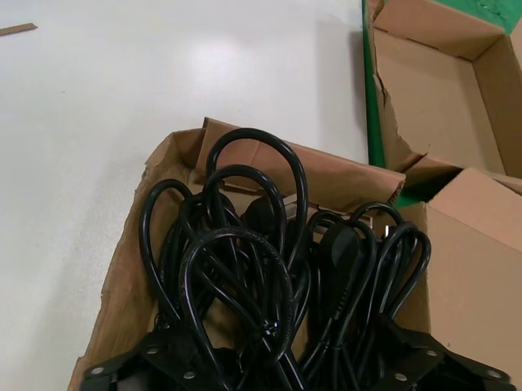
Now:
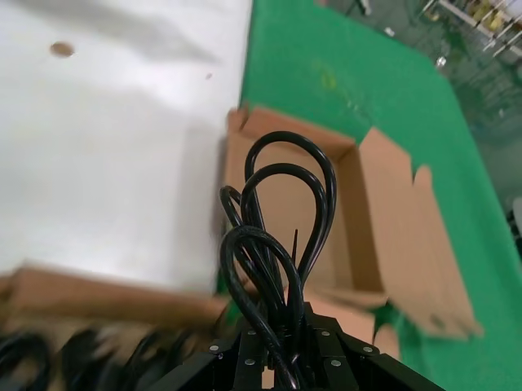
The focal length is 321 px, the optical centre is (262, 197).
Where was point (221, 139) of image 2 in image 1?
[352, 31]
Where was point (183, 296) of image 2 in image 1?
[362, 164]
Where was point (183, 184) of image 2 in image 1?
[322, 75]
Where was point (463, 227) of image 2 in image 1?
out of view
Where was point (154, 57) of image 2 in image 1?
out of view
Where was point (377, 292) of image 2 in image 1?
out of view
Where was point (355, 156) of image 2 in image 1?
[504, 45]
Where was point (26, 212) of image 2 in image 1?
[183, 92]
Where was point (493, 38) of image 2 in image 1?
out of view
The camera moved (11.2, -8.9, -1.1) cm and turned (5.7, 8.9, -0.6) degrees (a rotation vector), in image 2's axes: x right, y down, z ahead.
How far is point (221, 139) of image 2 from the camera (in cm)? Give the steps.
Same point in image 1: (352, 31)
Lens distortion: small
With the camera's turn undone = (352, 31) rotated by (-5.7, -8.9, 0.6) degrees = (299, 74)
Shift in x = 299 − 221 = 78 px
Pixels from centre = 299 − 262 = 37 px
Depth = (focal length × move right − pixels from centre × move ahead) ÷ shift = (321 × 11.2 − 37 × (-1.1)) ÷ 78 = (3595.2 − (-40.7)) ÷ 78 = 3635.9 ÷ 78 = 46.6 cm
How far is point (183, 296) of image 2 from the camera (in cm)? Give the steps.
Same point in image 1: (362, 164)
Lens distortion: small
With the camera's turn undone = (362, 164) rotated by (-5.7, -8.9, 0.6) degrees = (309, 197)
Shift in x = 309 − 183 = 126 px
Pixels from centre = 309 − 262 = 47 px
Depth = (focal length × move right − pixels from centre × move ahead) ÷ shift = (321 × 11.2 − 47 × (-1.1)) ÷ 126 = (3595.2 − (-51.7)) ÷ 126 = 3646.9 ÷ 126 = 28.9 cm
